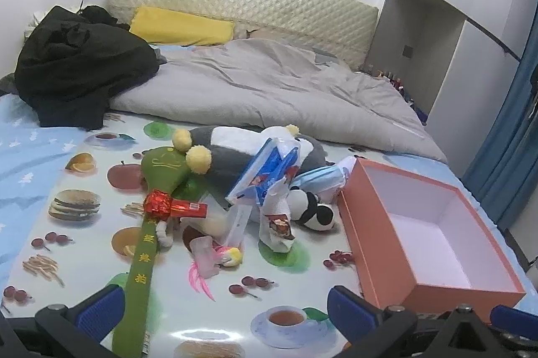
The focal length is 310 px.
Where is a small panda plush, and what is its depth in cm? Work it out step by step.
Location: (312, 214)
Edges: (287, 200), (335, 221)
Apparent span = √((335 - 287)² + (221 - 200)²) = 52 px
Real span ≈ 9.8 cm
Distance from the camera = focal length · real span / apparent span = 310 · 9.8 / 52 = 58.4 cm
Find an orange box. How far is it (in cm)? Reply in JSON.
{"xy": [426, 253], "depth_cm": 58.5}
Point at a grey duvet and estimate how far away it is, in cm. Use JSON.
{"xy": [256, 82], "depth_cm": 99.5}
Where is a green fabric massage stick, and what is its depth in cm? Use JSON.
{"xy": [165, 167], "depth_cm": 57.0}
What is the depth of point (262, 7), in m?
1.70
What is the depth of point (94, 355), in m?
0.07
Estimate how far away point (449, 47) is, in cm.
145.9
